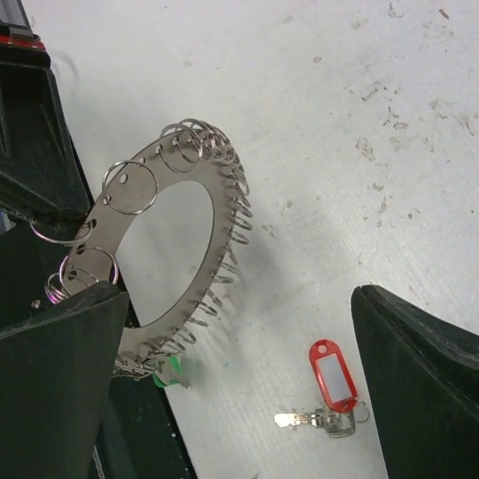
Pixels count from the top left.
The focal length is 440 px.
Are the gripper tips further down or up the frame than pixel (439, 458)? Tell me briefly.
The gripper tips are further up in the frame.
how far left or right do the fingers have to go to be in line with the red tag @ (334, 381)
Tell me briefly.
About 64 mm right.
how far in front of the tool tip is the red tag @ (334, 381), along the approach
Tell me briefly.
32 mm or so.
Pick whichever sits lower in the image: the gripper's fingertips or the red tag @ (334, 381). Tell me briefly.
The red tag @ (334, 381) is lower in the image.
